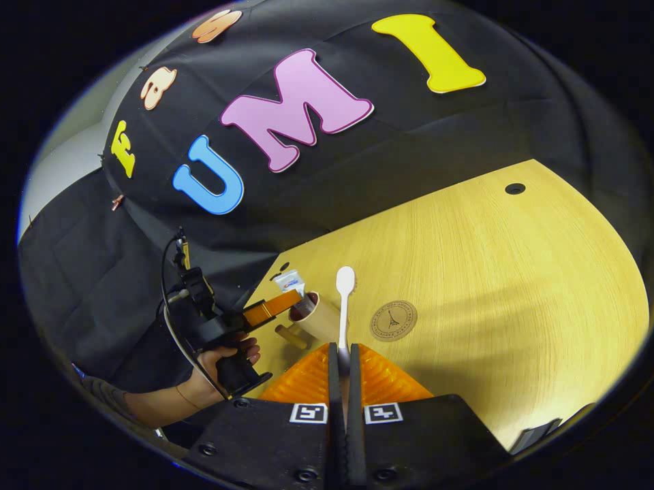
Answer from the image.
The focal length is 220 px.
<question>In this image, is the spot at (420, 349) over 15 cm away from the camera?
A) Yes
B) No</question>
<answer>A</answer>
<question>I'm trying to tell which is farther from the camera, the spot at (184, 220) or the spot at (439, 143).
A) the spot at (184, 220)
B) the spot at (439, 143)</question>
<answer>A</answer>
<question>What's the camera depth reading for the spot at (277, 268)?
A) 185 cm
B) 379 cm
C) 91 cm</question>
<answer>C</answer>
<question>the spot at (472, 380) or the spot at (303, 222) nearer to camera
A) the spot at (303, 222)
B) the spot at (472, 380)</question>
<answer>B</answer>
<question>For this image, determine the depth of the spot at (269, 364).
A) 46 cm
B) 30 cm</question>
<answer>A</answer>
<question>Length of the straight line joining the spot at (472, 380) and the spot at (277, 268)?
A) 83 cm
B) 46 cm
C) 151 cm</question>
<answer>A</answer>
